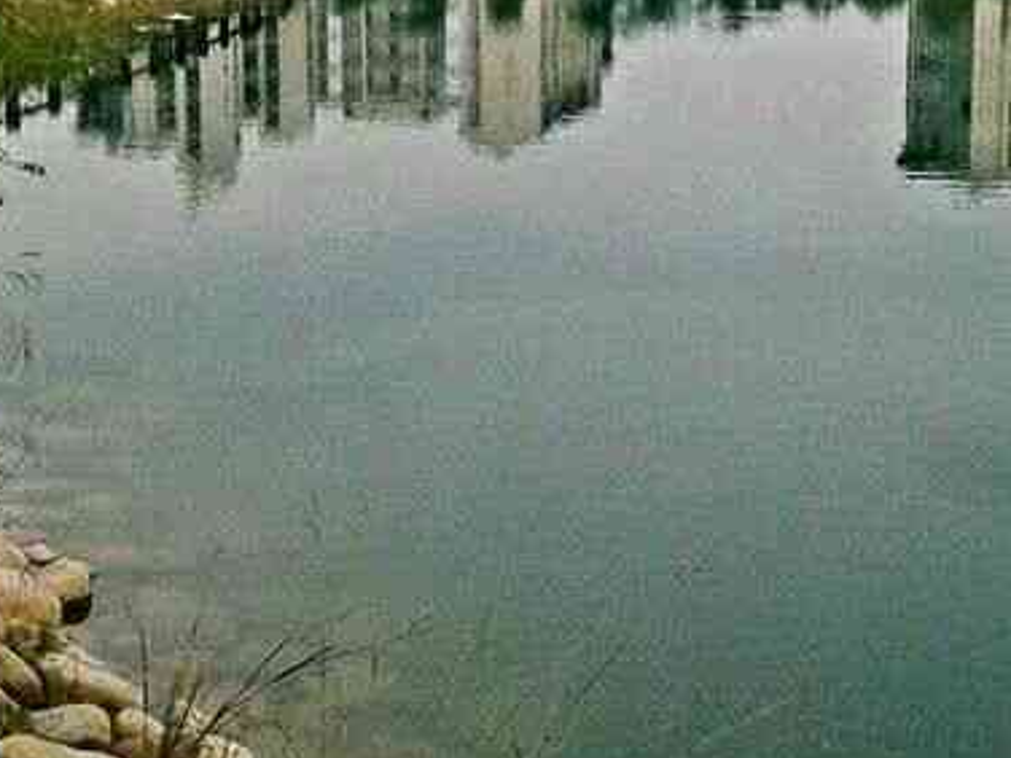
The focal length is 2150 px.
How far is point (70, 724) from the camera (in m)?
4.955
